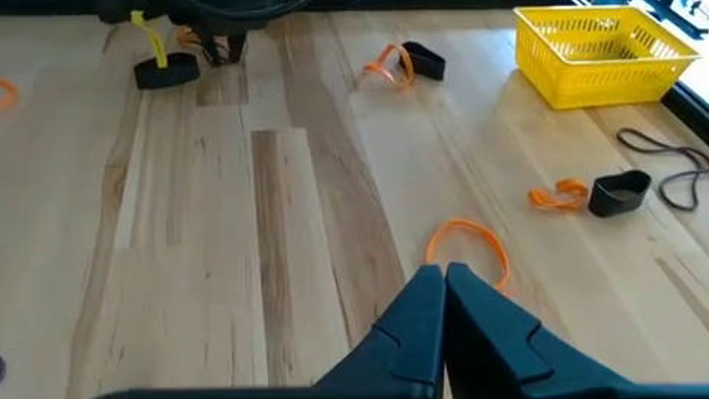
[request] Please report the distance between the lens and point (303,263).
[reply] Point (303,263) sits about 31.2 cm away.
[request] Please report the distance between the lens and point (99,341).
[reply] Point (99,341) sits about 27.2 cm away.
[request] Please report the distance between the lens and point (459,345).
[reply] Point (459,345) sits about 8.2 cm away.
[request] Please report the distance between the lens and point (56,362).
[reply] Point (56,362) sits about 26.3 cm away.
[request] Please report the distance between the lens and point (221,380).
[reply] Point (221,380) sits about 25.7 cm away.
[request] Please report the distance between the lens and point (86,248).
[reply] Point (86,248) sits about 31.6 cm away.
